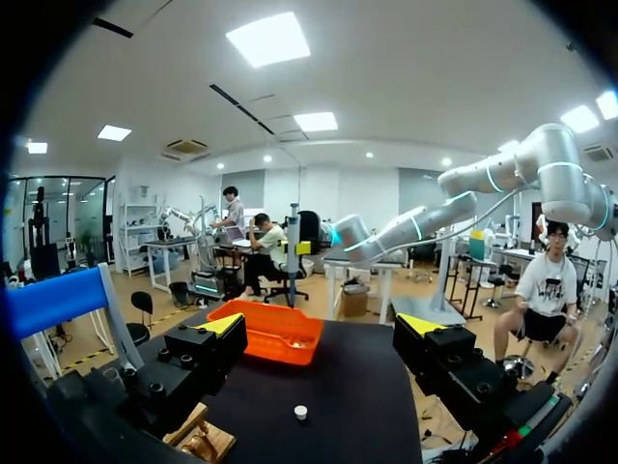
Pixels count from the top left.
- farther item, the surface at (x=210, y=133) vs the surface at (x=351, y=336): surface at (x=210, y=133)
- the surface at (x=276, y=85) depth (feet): 5.9
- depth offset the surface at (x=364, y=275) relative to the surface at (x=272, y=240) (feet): 1.9
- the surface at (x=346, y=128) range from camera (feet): 9.9
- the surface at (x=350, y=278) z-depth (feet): 9.8
